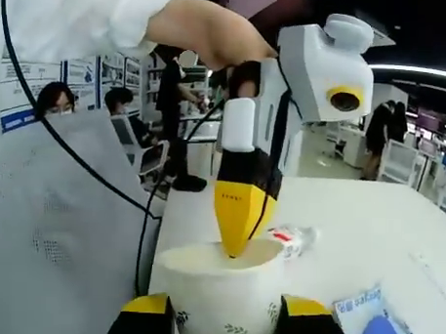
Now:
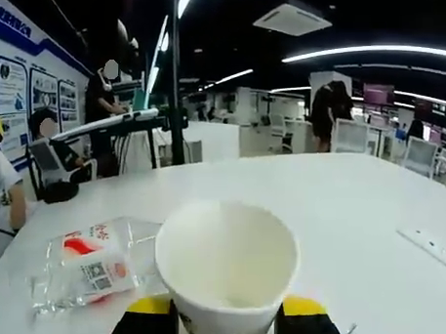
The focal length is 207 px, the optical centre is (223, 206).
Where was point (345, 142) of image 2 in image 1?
[394, 161]
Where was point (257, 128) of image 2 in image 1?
[312, 127]
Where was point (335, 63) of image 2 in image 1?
[395, 78]
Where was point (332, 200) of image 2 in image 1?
[377, 226]
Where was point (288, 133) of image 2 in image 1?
[342, 140]
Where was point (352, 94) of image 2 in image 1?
[407, 109]
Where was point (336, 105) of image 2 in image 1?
[392, 126]
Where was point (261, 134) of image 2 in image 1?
[315, 134]
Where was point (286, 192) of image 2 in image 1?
[352, 215]
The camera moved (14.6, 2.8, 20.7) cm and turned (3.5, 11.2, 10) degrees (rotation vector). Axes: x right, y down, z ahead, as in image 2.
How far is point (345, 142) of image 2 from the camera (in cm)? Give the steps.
Match in image 1: (394, 161)
Lens distortion: too large to triangulate
Depth by eye ≈ 223.7 cm
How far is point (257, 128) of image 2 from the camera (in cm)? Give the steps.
Match in image 1: (312, 127)
Lens distortion: too large to triangulate
Depth by eye ≈ 498.4 cm
